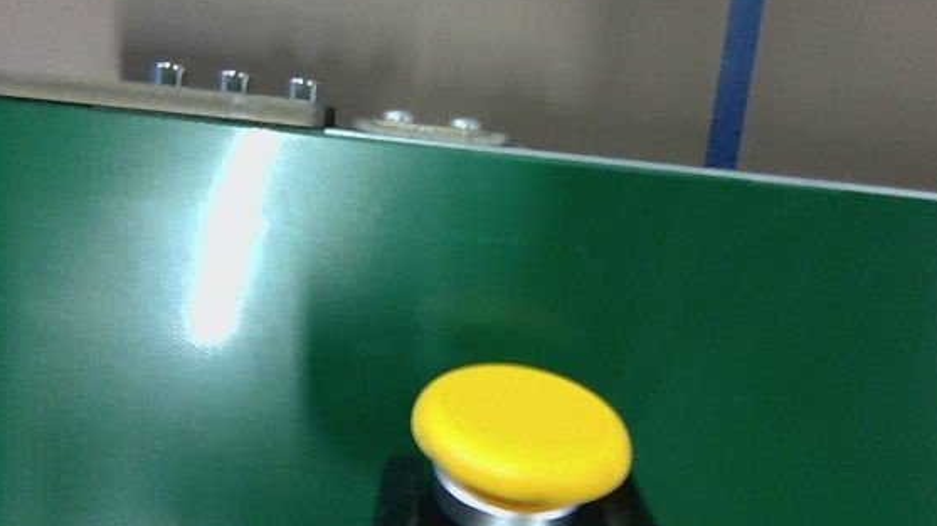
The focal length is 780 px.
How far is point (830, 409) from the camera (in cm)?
17.9
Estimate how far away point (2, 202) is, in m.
0.164
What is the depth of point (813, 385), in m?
0.178
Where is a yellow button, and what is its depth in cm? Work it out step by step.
Pixel: (530, 441)
Edge pixels: (413, 417), (629, 460)
Size in the image = √((629 - 413)² + (460 - 417)²) = 220 px
Physical size ≈ 3.9 cm
Distance from the camera = focal length · physical size / size in the image = 780 · 3.9 / 220 = 13.8 cm
